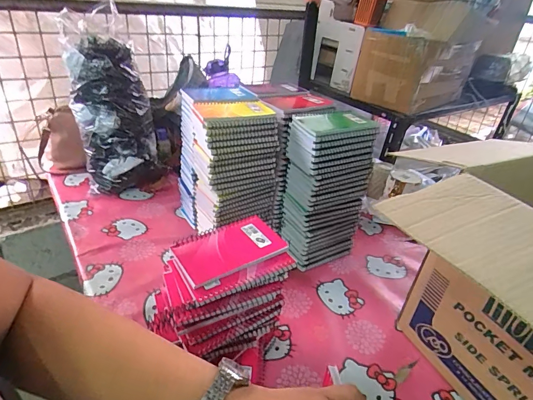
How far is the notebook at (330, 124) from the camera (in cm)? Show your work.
Edges: (296, 133), (379, 126)
True span ≈ 14.9 cm
Apparent span = √((379 - 296)² + (133 - 126)²) = 83 px
Focal length ≈ 360 px
Distance from the camera = focal length × true span / apparent span = 360 × 14.9 / 83 = 64.6 cm
